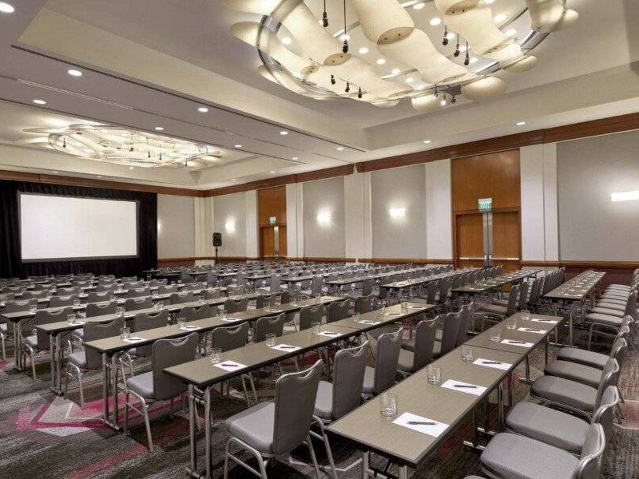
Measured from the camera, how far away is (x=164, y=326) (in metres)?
4.99

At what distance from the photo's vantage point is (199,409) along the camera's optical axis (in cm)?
413

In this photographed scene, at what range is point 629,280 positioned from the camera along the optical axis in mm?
10405

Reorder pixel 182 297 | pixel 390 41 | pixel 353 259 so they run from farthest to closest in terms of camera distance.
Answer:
1. pixel 353 259
2. pixel 182 297
3. pixel 390 41

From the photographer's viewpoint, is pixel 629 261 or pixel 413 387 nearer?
pixel 413 387

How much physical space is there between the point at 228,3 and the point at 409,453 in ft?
16.8

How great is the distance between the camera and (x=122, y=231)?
1796 cm

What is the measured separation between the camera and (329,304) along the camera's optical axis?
5.75 metres

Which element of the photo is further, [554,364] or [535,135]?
[535,135]

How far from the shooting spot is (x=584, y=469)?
1.59 m

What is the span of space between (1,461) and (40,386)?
1.86 meters

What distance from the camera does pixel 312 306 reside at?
5226 millimetres

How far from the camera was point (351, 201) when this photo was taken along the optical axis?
1561 centimetres

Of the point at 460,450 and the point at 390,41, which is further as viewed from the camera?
the point at 390,41

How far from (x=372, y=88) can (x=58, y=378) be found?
6.39 m

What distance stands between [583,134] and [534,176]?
4.85 ft

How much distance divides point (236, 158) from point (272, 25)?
10826mm

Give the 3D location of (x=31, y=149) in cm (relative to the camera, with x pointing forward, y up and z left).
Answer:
(1383, 310, 993)

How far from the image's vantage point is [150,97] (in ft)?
25.2

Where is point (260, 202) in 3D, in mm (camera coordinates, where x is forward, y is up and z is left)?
(19199, 1743, 2770)

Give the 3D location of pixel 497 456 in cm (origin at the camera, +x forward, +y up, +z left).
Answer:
(225, -117, -96)

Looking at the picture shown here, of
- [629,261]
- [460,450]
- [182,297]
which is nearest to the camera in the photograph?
[460,450]

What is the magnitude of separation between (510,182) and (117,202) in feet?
50.9
